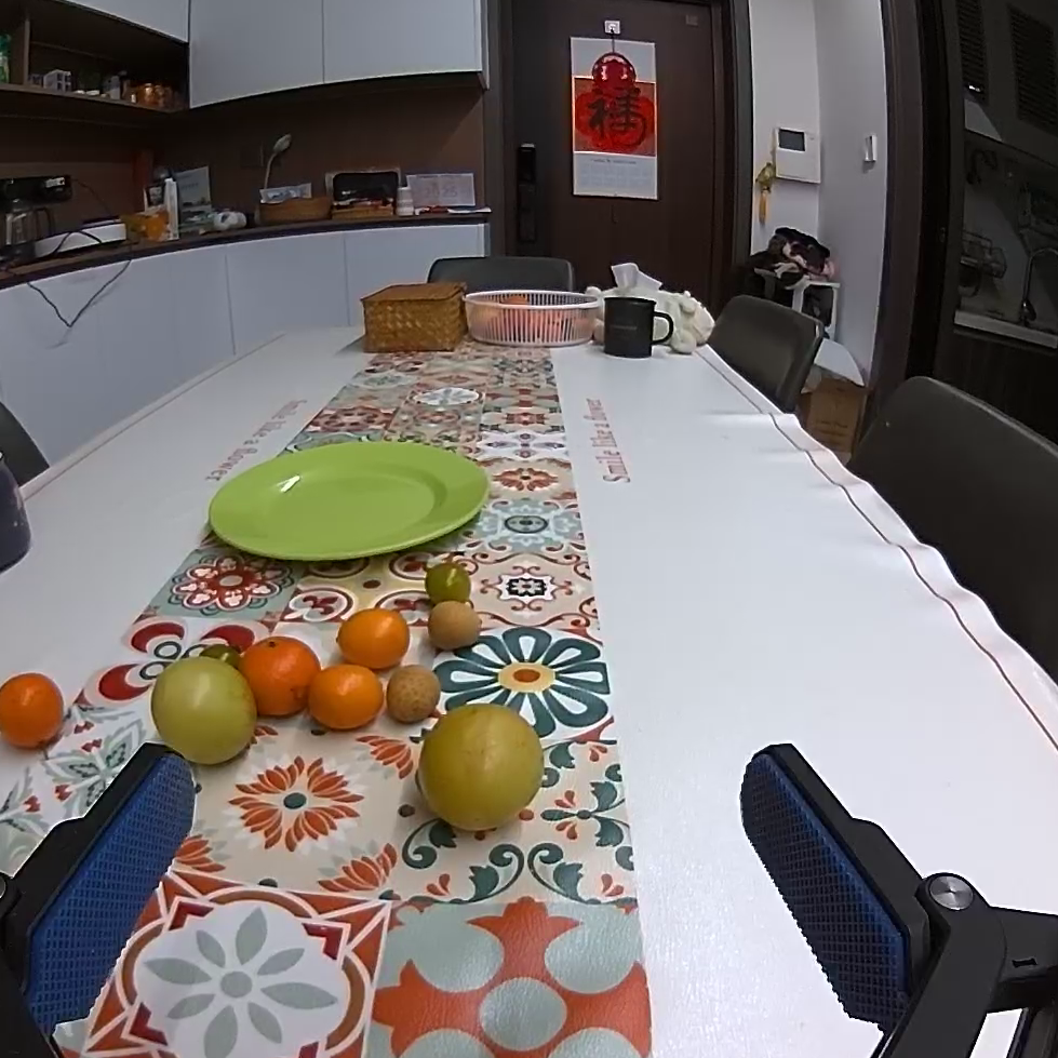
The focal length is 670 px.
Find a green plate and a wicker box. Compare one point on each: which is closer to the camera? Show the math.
Green plate: pixel (347, 500), depth ≈ 53.6 cm
Wicker box: pixel (406, 315), depth ≈ 108.1 cm
Compare the depths: 53.6 < 108.1
Answer: green plate
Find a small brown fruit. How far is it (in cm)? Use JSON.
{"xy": [413, 691], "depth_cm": 30.6}
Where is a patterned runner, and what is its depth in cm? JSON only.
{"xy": [352, 1003], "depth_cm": 18.5}
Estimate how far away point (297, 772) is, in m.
0.286
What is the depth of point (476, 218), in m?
2.004
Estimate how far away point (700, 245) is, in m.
2.342
